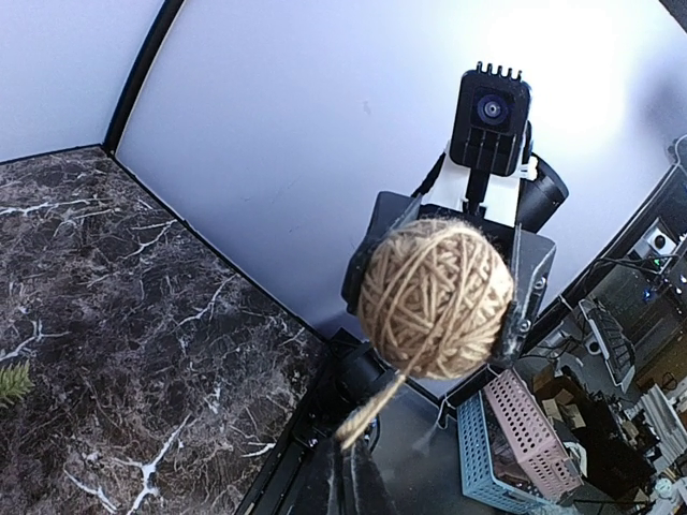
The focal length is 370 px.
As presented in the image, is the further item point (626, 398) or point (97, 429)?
point (626, 398)

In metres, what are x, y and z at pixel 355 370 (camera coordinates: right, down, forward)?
(0.029, 0.154, 0.493)

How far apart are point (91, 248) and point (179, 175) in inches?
11.99

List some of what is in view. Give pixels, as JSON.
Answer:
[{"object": "strand", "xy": [373, 410]}]

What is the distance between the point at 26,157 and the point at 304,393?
73.5cm

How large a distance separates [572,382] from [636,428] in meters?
0.88

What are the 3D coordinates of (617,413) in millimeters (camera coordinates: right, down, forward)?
(2677, 1461, 2547)

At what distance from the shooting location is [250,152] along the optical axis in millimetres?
699

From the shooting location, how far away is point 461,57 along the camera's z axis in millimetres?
532

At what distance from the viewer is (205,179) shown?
0.75 m

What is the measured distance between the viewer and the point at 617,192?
51.7 cm

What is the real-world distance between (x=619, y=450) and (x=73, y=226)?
3.79 meters

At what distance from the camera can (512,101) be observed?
0.15m

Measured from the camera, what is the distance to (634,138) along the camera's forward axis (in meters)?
0.48

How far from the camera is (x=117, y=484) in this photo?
0.30 meters

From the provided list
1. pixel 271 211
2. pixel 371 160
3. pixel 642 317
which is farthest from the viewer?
pixel 642 317

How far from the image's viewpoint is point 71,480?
10.60 inches
